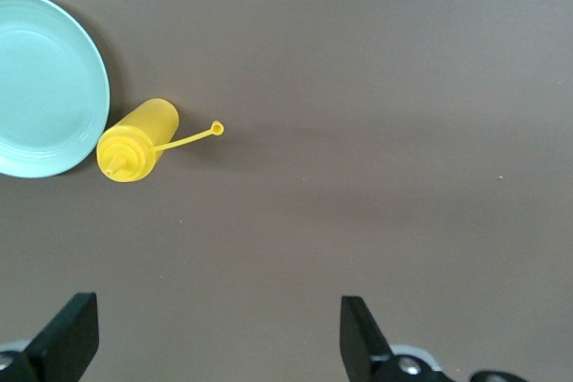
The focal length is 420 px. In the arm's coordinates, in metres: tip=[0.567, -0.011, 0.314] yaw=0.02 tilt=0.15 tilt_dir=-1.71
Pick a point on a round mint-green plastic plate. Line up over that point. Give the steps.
Round mint-green plastic plate: at (14, 73)
Where the gripper would land: (243, 132)
Offset right in the image ~ -0.250 m
Offset up in the image ~ 0.070 m
Image right, in the arm's axes = (cos(yaw), sin(yaw)) = (cos(0.02), sin(0.02)) = (1.000, 0.020)
Image up, in the arm's axes = (-sin(yaw), cos(yaw)) = (-0.020, 1.000)
Move = offset right * image right + offset up * image up = -0.250 * (1.000, 0.020) + 0.070 * (-0.020, 1.000) = (-0.251, 0.065) m
Goal = tip + move = (0.567, -0.011) + (-0.251, 0.065) = (0.316, 0.054) m
Distance to move = sqrt((-0.251)**2 + 0.065**2) = 0.259 m
Lined up before the move (within 0.02 m)? 0.259 >= 0.02, so no
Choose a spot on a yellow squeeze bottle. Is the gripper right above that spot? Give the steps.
Yellow squeeze bottle: at (131, 146)
Where the gripper would land: (243, 132)
Offset right in the image ~ -0.083 m
Offset up in the image ~ 0.023 m (measured in the arm's xy plane; from this camera angle, the point appears below the landing spot)
Image right, in the arm's axes = (cos(yaw), sin(yaw)) = (cos(0.02), sin(0.02)) = (1.000, 0.020)
Image up, in the arm's axes = (-sin(yaw), cos(yaw)) = (-0.020, 1.000)
Move = offset right * image right + offset up * image up = -0.083 * (1.000, 0.020) + 0.023 * (-0.020, 1.000) = (-0.083, 0.021) m
Goal = tip + move = (0.567, -0.011) + (-0.083, 0.021) = (0.484, 0.010) m
Distance to move = sqrt((-0.083)**2 + 0.021**2) = 0.086 m
Lined up (within 0.02 m)? 0.086 >= 0.02, so no
